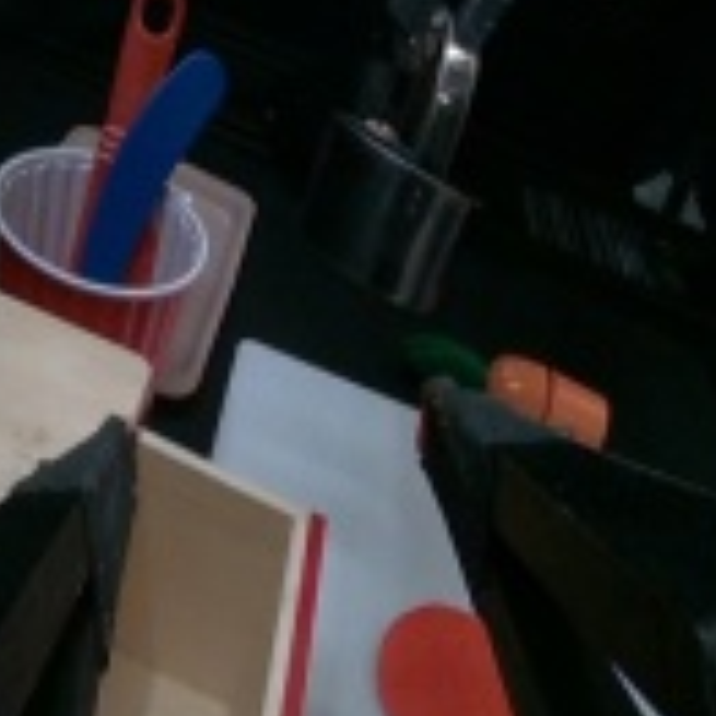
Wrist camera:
**Compute the depth of the open drawer near (183, 653) in camera coordinates. Answer in cm. No need to be exact. Format: JSON**
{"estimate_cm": 32}

**Estimate, in the real 3D scene, the distance from the surface at (374, 625) to the knives near (139, 106). Answer in cm. No need to be exact. Format: JSON**
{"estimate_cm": 21}

**Can you tell if the knives near (139, 106) is more than 20 centimeters away from the camera? Format: JSON**
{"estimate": true}

**Not the pixel distance, the real one: how far is the surface at (35, 112) from the open drawer near (183, 653), in cm? No need to be exact. Format: JSON**
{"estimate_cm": 42}

**Check whether the surface at (603, 254) lies at a greater depth than the surface at (374, 625). Format: JSON**
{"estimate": true}

**The surface at (237, 347) closer than the surface at (35, 112)? Format: JSON**
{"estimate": true}

**Check which of the surface at (232, 680) and the surface at (172, 407) is farther from the camera. Format: JSON**
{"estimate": "surface at (172, 407)"}

**How far is the surface at (565, 314) from me, looking through this camera, in cm? No need to be exact. Format: JSON**
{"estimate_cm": 70}

